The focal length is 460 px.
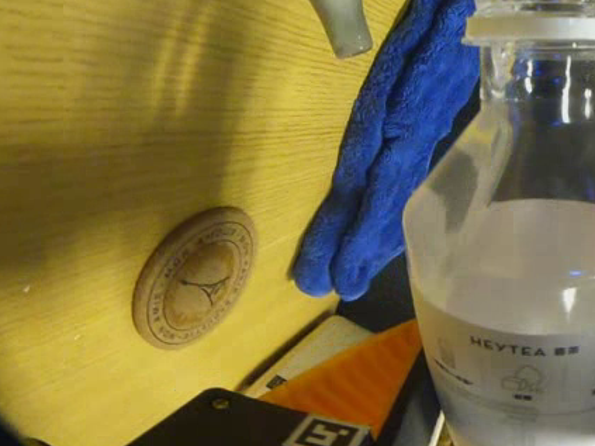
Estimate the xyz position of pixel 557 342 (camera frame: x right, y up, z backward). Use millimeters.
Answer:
(47, -29, -76)

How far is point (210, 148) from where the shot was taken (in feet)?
0.70

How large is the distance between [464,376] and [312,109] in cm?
20.5

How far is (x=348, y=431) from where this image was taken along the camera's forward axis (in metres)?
0.09

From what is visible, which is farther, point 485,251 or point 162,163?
point 162,163

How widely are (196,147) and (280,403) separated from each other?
135mm

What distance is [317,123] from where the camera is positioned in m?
0.28

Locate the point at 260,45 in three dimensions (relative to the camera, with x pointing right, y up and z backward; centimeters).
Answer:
(-2.3, 8.9, -19.8)

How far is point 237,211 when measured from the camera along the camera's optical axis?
0.811 ft

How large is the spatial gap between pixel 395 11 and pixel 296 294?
26.2cm

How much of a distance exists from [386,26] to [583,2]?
0.22m

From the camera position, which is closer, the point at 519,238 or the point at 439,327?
the point at 519,238

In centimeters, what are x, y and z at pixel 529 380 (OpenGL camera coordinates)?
(4.4, -4.2, -8.4)

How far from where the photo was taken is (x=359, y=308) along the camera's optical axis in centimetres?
52.6

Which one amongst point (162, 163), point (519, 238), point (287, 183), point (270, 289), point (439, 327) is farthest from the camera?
point (270, 289)

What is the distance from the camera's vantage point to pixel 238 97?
0.684 feet

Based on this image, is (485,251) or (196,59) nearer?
(485,251)

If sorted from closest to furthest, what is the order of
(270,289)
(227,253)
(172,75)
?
1. (172,75)
2. (227,253)
3. (270,289)

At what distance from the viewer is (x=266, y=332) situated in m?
0.37

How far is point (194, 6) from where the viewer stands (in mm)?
156

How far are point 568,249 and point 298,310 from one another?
1.149ft

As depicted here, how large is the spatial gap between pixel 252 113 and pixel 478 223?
0.16 meters

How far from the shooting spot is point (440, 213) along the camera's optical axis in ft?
0.29
